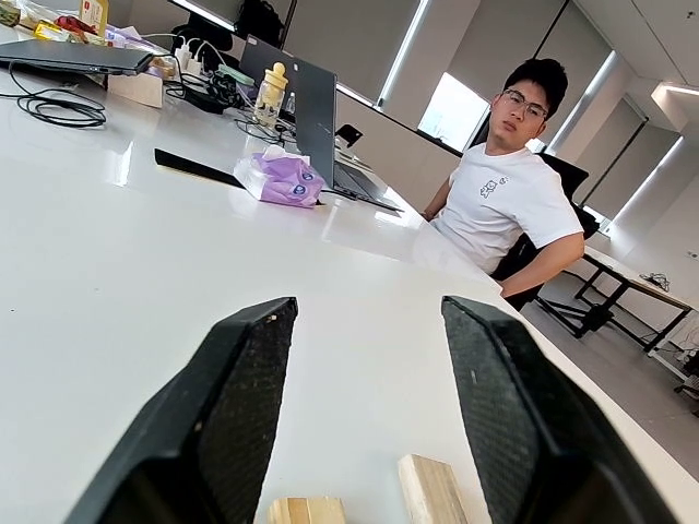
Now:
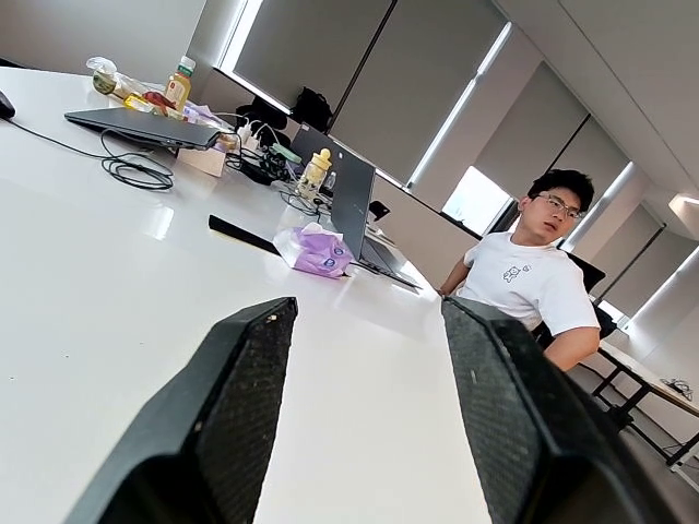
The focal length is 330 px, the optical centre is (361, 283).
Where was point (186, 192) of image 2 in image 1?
[124, 127]
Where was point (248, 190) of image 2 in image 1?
[199, 122]
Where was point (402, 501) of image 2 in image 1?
[397, 407]
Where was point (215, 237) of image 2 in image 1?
[166, 173]
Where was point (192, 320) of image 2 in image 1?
[152, 262]
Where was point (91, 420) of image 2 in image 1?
[50, 373]
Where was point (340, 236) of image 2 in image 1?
[306, 159]
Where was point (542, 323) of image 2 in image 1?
[524, 235]
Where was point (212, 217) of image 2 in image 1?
[158, 151]
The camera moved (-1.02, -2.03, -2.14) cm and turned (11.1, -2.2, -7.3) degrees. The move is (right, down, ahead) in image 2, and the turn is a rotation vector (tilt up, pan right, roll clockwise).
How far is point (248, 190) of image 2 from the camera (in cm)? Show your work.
In image 1: (199, 122)
Lens distortion: small
Corrected for the turn = (199, 122) rotated by (-11.1, 2.2, 7.3) degrees = (242, 181)
Disparity in y = 181 - 190 = -9 px, too small to triangulate
Estimated depth ≈ 87.5 cm
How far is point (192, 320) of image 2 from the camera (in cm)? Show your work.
In image 1: (152, 262)
Lens distortion: small
Corrected for the turn = (152, 262) rotated by (-11.1, 2.2, 7.3) degrees = (170, 301)
Disparity in x = 170 - 192 = -22 px
Pixels from centre = 170 - 361 = -191 px
Depth = (focal length * move right - pixels from centre * move ahead) / disparity = (330 * (-1.02) - (-191) * (-2.14)) / (-22) = (-336.6 - 408.74) / (-22) = -745.34 / (-22) = 33.9 cm
